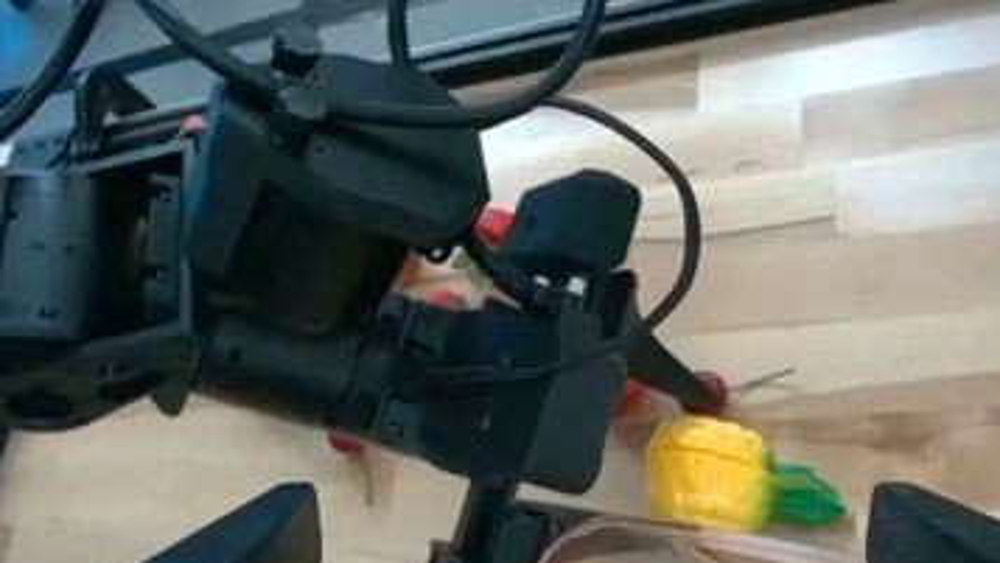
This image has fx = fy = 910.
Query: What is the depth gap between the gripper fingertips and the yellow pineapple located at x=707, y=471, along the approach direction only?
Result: Around 23.6cm
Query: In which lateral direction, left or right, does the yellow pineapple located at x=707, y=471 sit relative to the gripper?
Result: Right
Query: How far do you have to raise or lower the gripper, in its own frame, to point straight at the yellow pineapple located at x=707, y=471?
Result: Down 11.4cm
